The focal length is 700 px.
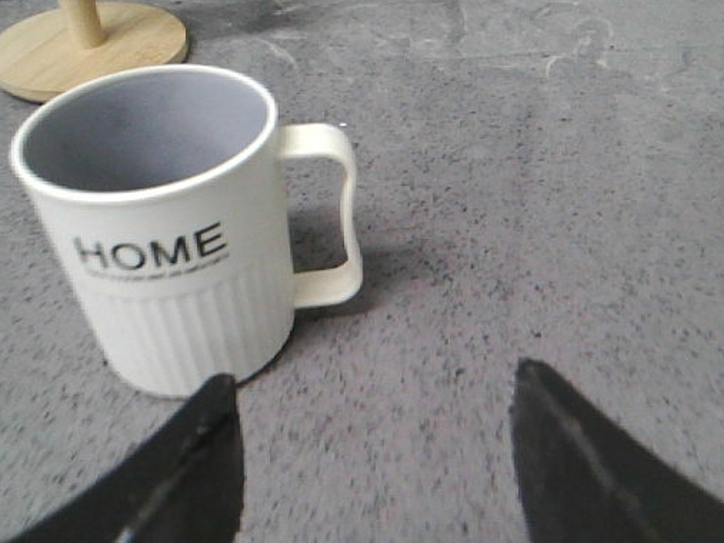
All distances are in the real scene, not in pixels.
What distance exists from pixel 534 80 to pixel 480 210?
13.6 centimetres

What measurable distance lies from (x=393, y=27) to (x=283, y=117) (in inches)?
5.42

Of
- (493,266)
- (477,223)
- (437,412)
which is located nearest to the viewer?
(437,412)

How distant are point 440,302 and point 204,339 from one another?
0.333 ft

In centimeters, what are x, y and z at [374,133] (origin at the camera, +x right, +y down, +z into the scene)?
(0.7, -7.8, 39.4)

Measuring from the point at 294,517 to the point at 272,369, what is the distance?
62mm

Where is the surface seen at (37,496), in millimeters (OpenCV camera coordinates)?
(-107, 74, 240)

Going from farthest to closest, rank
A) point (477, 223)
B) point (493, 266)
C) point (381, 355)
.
point (477, 223)
point (493, 266)
point (381, 355)

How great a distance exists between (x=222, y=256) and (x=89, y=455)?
0.088m

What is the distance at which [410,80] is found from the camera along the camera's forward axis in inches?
17.26

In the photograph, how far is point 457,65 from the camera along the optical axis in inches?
17.72

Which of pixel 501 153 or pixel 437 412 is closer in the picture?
pixel 437 412

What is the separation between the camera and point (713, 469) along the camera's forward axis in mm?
236

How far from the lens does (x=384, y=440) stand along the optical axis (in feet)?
0.817

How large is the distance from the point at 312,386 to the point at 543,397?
176mm

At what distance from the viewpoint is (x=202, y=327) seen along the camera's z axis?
24.2 centimetres

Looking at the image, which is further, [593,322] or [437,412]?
[593,322]

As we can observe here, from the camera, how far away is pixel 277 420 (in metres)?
0.258

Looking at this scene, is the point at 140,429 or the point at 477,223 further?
the point at 477,223

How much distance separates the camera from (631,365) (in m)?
0.268

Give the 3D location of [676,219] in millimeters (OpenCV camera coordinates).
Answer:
(147, -25, 329)

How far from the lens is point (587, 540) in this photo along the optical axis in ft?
0.276

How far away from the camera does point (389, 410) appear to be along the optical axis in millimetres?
258
